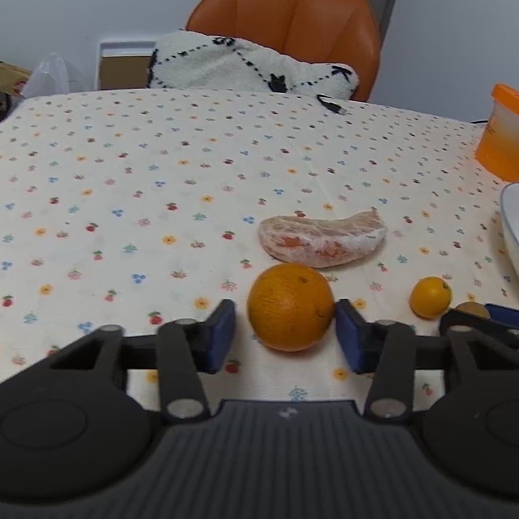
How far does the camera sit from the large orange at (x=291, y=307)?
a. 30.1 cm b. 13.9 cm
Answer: b
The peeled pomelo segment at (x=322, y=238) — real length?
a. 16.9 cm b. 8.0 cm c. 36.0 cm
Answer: b
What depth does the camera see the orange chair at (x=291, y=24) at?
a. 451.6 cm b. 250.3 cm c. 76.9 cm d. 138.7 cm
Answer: c
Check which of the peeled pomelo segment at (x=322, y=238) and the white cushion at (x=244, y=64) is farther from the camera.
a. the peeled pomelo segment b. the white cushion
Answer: b
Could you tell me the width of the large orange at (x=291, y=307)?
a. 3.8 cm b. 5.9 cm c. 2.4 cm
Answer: a
